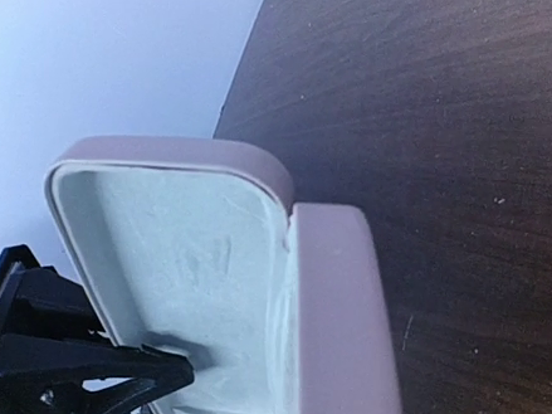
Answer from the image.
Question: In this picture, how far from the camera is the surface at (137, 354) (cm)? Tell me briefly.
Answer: The surface at (137, 354) sits 15.4cm from the camera.

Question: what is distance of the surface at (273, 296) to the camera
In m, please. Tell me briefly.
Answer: Seen from the camera, the surface at (273, 296) lies at a depth of 0.130m.

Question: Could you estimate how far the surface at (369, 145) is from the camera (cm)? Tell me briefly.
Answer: Seen from the camera, the surface at (369, 145) lies at a depth of 29.1cm.

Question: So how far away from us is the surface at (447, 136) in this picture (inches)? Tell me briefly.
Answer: Measured from the camera, the surface at (447, 136) is 8.9in away.

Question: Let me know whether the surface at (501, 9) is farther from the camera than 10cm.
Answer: Yes

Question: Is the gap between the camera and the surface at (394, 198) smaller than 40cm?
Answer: Yes

